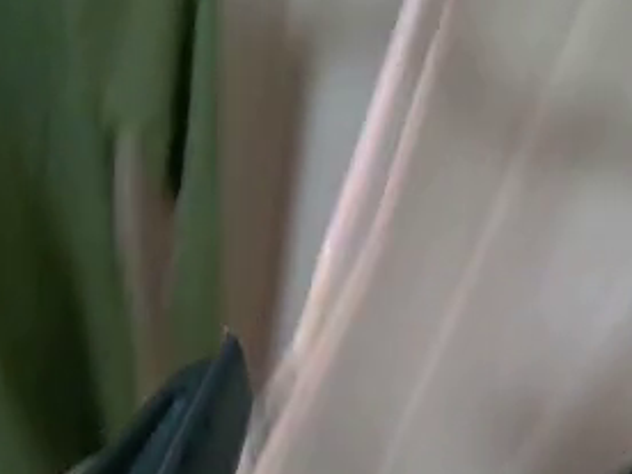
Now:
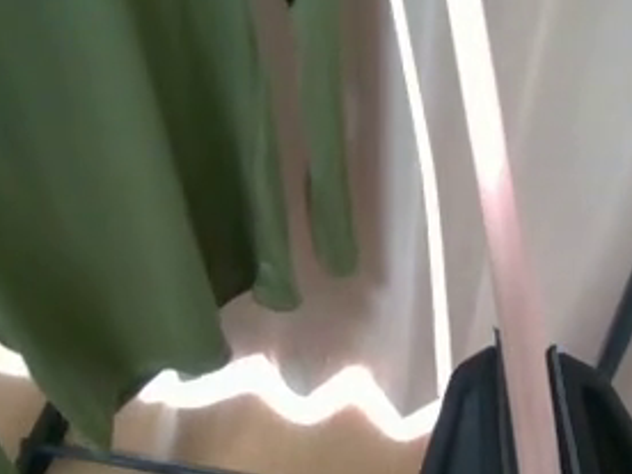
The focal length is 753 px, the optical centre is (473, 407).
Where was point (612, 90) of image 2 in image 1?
[544, 368]
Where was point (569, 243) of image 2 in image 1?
out of view
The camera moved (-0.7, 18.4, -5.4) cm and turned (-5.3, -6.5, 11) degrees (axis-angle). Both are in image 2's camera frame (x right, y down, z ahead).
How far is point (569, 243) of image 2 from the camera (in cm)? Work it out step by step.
In image 1: out of view, so can't triangulate
Estimated depth ≈ 87.4 cm
